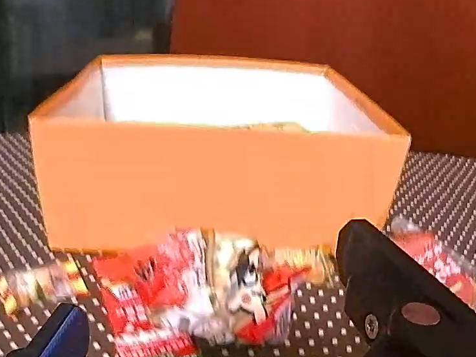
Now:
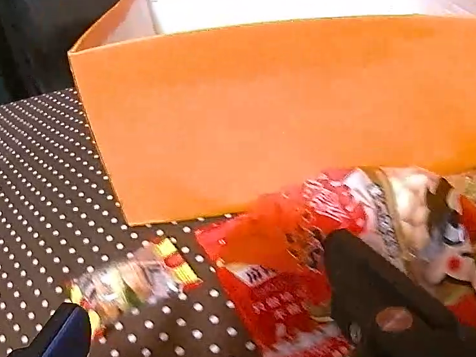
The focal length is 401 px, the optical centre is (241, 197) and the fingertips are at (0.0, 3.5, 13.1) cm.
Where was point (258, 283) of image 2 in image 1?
[124, 297]
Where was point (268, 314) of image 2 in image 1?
[124, 317]
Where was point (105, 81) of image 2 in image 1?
[50, 145]
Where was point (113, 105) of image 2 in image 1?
[53, 162]
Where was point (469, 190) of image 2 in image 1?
[301, 258]
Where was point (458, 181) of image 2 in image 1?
[295, 251]
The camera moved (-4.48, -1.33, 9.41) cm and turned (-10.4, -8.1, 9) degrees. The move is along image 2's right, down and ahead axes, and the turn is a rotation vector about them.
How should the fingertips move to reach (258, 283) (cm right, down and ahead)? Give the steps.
Match in image 1: (124, 297)
Lens distortion: too large to triangulate
Depth by eye ≈ 19.4 cm
Right of the camera = (x − centre x) × depth / focal length = (258 − 241) × 19.4 / 401 = 0.8 cm
Down from the camera = (y − centre y) × depth / focal length = (283 − 197) × 19.4 / 401 = 4.2 cm
Offset = (right, down, depth) − fingertips = (0.8, 4.2, 19.4) − (0.0, 3.5, 13.1) = (0.8, 0.7, 6.3) cm
Between the fingers? no
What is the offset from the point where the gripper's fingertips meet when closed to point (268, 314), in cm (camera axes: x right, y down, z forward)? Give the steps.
Match in image 1: (124, 317)
Lens distortion: too large to triangulate
Depth by eye ≈ 18.6 cm
Right of the camera ≈ 1.3 cm
Down from the camera ≈ 5.6 cm
Offset = (right, down, depth) − fingertips = (1.3, 5.6, 18.6) − (0.0, 3.5, 13.1) = (1.3, 2.1, 5.5) cm
Between the fingers? no
